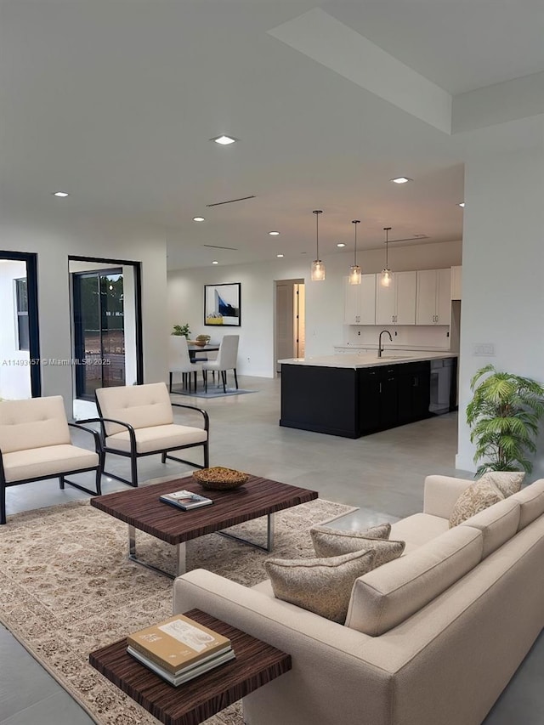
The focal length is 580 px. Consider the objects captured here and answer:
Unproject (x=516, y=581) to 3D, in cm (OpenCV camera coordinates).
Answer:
(84, 76, 201)

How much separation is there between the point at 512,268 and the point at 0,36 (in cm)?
392

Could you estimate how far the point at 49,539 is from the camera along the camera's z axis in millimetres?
3662

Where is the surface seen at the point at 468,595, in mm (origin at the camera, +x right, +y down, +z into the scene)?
(598, 707, 1768)

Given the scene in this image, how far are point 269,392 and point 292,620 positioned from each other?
363 inches

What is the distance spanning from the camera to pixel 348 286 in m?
11.2

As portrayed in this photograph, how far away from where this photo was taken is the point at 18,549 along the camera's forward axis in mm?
3498

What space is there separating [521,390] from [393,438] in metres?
2.36

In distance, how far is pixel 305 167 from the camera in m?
5.31

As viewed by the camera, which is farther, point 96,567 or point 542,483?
point 96,567

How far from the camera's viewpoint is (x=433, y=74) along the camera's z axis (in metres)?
4.13

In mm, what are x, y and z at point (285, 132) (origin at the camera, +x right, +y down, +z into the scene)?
(99, -1729, 4367)

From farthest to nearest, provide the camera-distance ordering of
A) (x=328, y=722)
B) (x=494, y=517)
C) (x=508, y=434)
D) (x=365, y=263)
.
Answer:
1. (x=365, y=263)
2. (x=508, y=434)
3. (x=494, y=517)
4. (x=328, y=722)

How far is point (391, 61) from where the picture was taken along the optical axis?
12.5ft

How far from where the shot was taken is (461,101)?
14.6ft

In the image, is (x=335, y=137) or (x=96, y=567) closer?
(x=96, y=567)

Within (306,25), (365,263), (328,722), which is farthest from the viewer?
(365,263)

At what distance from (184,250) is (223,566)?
881 cm

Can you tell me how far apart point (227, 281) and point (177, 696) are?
1308cm

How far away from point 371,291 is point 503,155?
607 centimetres

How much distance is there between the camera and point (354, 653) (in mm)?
1490

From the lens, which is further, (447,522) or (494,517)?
(447,522)

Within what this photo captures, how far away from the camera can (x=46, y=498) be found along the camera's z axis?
453cm
